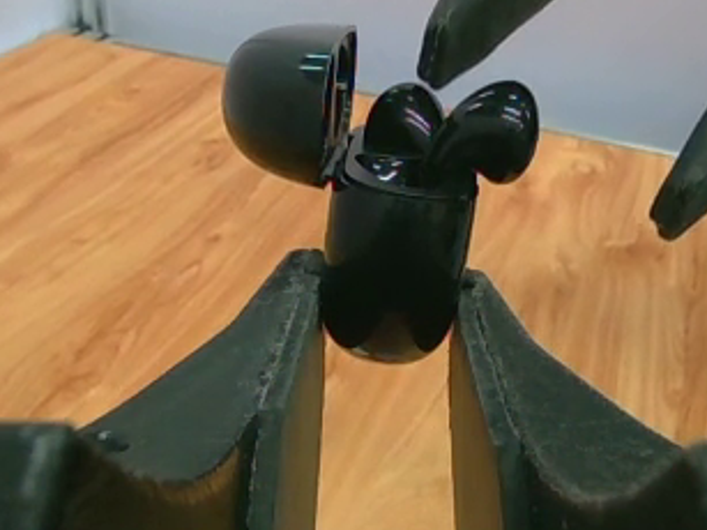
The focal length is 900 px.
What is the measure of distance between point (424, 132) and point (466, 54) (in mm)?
25

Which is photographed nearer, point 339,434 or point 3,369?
point 339,434

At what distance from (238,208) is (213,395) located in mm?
533

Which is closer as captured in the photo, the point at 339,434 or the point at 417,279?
the point at 417,279

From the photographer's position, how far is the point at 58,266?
0.55m

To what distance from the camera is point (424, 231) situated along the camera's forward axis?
118mm

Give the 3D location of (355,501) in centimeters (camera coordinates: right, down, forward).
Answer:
(0.2, 10.3, 41.0)

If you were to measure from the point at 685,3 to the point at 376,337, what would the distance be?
711 millimetres

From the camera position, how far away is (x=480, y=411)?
9.0 cm

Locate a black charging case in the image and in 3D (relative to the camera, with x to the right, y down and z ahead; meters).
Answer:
[394,263], at (0.006, 0.000, 0.119)

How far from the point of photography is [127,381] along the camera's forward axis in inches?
18.51

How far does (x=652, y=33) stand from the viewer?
0.76 metres

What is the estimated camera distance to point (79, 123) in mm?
721

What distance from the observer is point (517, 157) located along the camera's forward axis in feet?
0.41

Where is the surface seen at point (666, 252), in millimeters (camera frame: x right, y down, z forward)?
(208, -9, 590)

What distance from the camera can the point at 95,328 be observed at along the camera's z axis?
505 mm

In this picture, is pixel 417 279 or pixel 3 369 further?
pixel 3 369

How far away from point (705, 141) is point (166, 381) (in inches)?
3.06
